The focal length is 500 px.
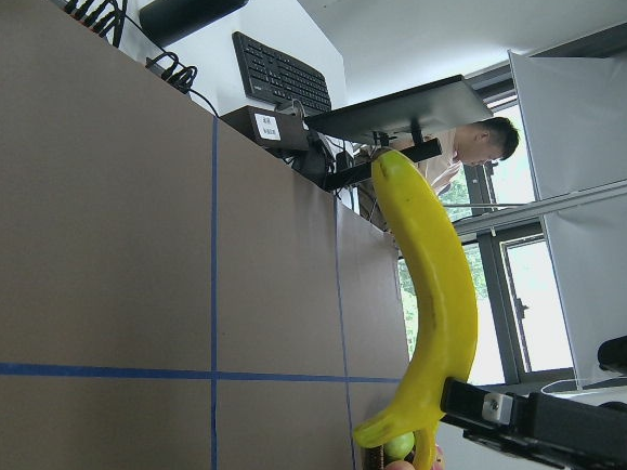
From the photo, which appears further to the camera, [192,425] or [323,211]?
[323,211]

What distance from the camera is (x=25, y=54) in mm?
527

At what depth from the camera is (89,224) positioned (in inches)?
21.66

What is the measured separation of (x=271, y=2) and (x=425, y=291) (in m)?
1.211

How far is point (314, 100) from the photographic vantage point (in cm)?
138.4

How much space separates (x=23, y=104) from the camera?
1.683 feet

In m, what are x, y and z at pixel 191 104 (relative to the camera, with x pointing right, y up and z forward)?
(-0.182, 0.194, 0.754)

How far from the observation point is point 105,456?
0.505m

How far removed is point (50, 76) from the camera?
54.9cm

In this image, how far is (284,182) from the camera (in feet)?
3.124

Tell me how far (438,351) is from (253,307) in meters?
0.488

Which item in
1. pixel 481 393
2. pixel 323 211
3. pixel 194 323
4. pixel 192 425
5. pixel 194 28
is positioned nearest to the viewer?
pixel 481 393

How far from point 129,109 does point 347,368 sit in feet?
2.105

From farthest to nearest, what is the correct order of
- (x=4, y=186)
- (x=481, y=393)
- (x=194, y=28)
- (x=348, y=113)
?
(x=348, y=113)
(x=194, y=28)
(x=4, y=186)
(x=481, y=393)

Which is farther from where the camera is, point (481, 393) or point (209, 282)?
point (209, 282)

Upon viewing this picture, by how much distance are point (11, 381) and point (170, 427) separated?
0.647 feet

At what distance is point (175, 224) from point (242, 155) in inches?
8.73

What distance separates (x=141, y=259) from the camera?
603mm

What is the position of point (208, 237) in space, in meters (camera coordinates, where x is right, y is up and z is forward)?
(-0.150, -0.004, 0.721)

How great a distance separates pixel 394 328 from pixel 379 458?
0.379 meters

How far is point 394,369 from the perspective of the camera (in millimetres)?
1237

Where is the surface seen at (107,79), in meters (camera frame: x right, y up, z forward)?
(-0.251, 0.190, 0.621)

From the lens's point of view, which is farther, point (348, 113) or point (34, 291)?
point (348, 113)
